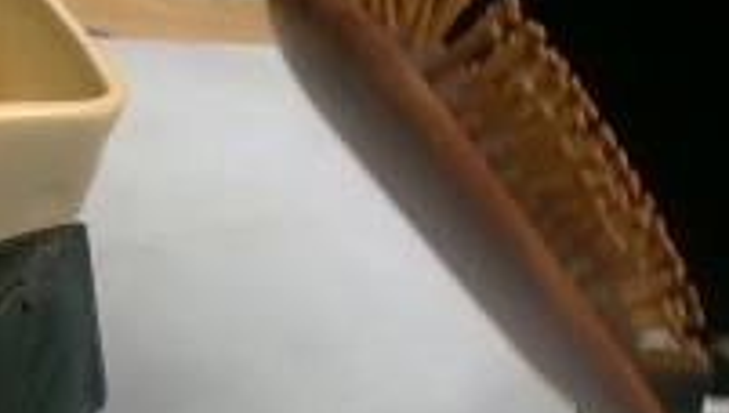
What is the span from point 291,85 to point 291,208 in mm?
134

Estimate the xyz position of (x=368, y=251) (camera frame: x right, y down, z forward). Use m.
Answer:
(0.003, 0.025, 0.437)

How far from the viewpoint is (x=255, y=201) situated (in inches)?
16.65

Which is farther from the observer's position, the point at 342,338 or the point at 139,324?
the point at 342,338

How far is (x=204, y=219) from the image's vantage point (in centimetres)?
39.2

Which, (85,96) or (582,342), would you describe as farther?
(85,96)

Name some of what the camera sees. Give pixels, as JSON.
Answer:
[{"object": "brush", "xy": [498, 211]}]

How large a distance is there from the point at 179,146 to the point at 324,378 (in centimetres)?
15.5

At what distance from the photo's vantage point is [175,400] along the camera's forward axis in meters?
0.30

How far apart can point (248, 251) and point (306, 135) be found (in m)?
0.13

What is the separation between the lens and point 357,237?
44.4 cm

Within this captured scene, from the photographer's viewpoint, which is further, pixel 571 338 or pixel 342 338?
pixel 342 338

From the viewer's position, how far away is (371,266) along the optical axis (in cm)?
42.9

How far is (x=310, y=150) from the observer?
0.49 metres

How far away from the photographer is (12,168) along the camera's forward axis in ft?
0.71

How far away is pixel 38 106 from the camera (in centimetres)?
21.2

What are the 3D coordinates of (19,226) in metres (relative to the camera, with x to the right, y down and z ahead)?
(-0.099, 0.006, 0.234)

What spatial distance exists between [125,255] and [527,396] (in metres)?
0.22
